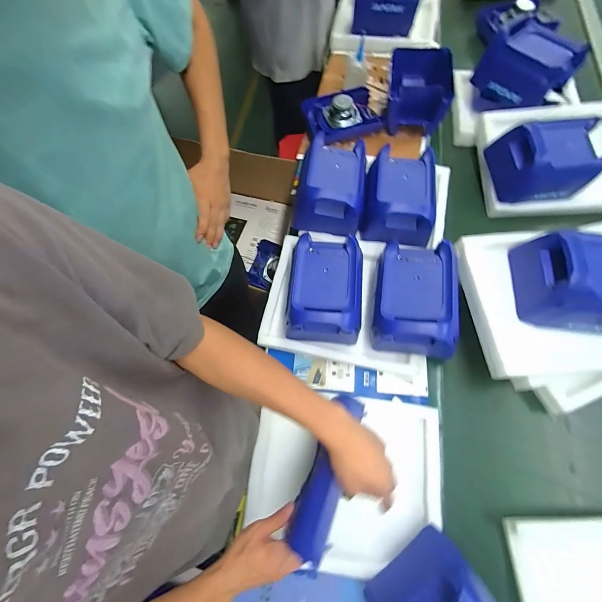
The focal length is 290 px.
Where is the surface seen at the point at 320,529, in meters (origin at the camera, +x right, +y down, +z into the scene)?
(0.025, 0.301, 0.386)

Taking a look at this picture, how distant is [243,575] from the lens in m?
0.405

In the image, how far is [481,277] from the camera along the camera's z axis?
612 mm

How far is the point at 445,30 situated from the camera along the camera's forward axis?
130.5cm

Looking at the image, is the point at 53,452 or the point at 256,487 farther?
the point at 256,487

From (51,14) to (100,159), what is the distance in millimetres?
129

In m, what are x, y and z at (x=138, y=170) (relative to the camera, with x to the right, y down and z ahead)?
(-0.225, -0.181, 0.406)

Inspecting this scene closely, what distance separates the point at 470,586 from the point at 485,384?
1.261 feet

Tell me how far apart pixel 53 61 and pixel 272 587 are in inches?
32.47

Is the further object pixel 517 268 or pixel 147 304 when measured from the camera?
pixel 517 268

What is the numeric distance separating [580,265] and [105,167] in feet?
2.447

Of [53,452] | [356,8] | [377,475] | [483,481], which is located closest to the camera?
[53,452]

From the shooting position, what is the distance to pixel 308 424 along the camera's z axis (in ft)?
1.197

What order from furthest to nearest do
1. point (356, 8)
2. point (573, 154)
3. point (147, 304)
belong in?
point (356, 8)
point (573, 154)
point (147, 304)

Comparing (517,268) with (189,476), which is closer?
(189,476)

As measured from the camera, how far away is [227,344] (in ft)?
1.197

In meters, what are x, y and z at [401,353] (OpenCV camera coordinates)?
(0.217, 0.114, 0.631)

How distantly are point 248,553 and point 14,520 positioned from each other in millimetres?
337

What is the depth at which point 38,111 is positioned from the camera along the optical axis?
299mm

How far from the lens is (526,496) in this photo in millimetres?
561

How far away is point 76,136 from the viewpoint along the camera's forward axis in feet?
1.086

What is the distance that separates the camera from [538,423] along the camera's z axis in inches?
24.32

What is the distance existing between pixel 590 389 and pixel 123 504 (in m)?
0.797
